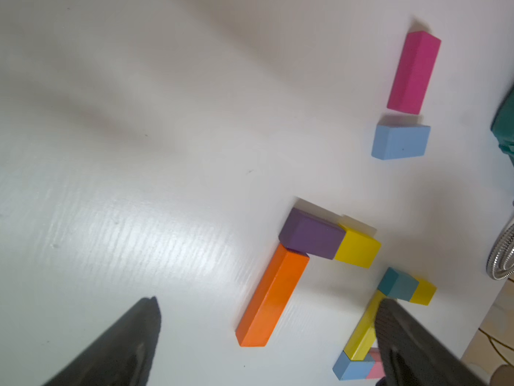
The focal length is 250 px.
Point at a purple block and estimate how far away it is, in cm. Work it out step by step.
Pixel: (309, 234)
Endpoints: (305, 252), (318, 218)
Apparent size = √((318 − 305)² + (252 − 218)²) = 36 px
True size ≈ 3.0 cm
Distance from the camera = focal length × true size ÷ apparent size = 250 × 3.0 ÷ 36 = 20.8 cm
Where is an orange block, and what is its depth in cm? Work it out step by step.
Pixel: (282, 274)
Endpoints: (245, 346), (294, 251)
Apparent size = √((294 − 245)² + (346 − 251)²) = 107 px
True size ≈ 9.0 cm
Distance from the camera = focal length × true size ÷ apparent size = 250 × 9.0 ÷ 107 = 21.0 cm
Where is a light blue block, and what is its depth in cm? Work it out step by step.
Pixel: (399, 142)
Endpoints: (400, 126), (401, 158)
Apparent size = √((401 − 400)² + (158 − 126)²) = 32 px
True size ≈ 2.8 cm
Distance from the camera = focal length × true size ÷ apparent size = 250 × 2.8 ÷ 32 = 21.9 cm
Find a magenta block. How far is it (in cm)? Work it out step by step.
Pixel: (421, 44)
Endpoints: (398, 67), (430, 77)
Apparent size = √((430 − 398)² + (77 − 67)²) = 34 px
True size ≈ 3.0 cm
Distance from the camera = focal length × true size ÷ apparent size = 250 × 3.0 ÷ 34 = 22.1 cm
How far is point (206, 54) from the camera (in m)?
0.14
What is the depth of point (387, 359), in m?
0.09
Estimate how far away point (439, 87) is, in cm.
25.1
